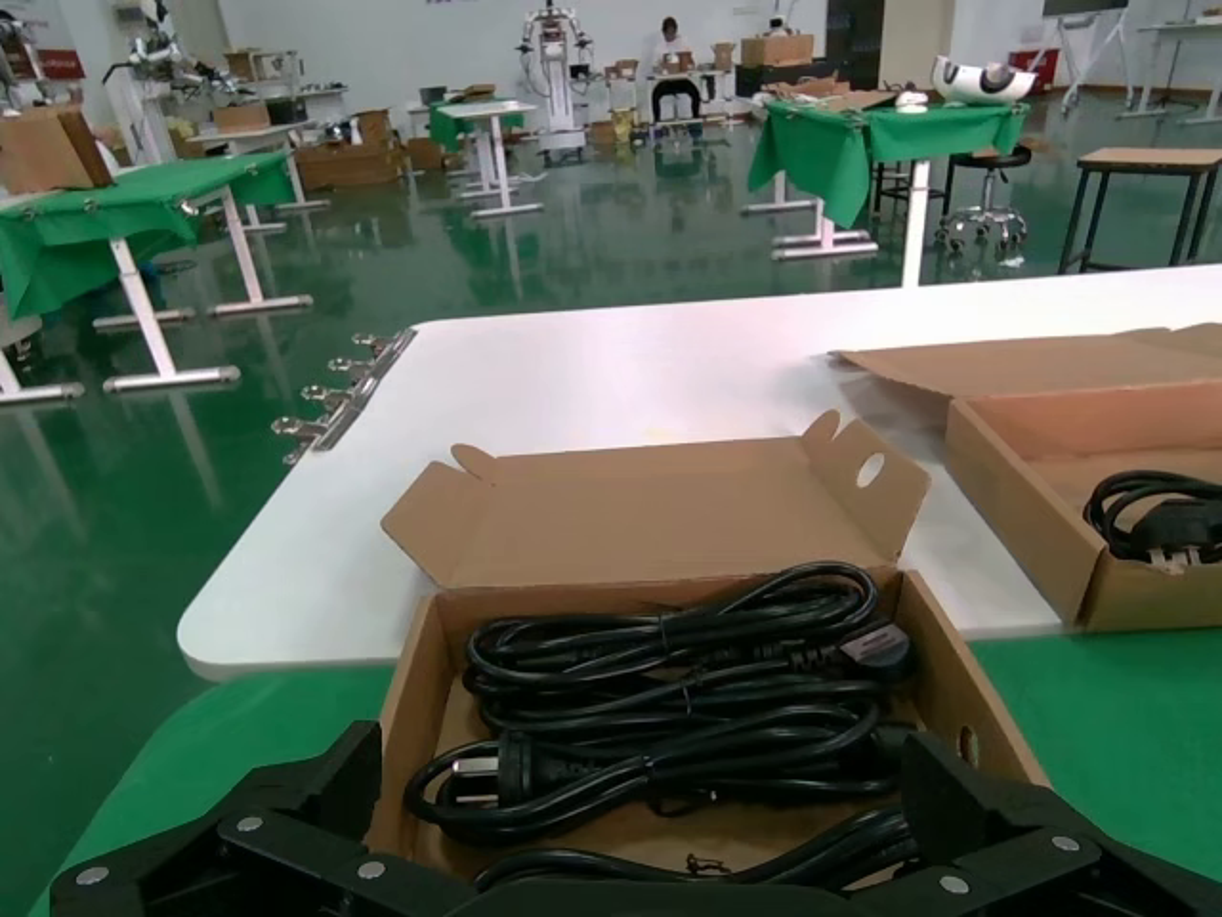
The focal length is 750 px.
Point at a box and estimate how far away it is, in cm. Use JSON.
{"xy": [778, 48], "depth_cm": 515.1}
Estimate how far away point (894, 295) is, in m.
0.90
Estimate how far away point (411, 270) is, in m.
4.60
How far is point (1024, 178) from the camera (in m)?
5.20
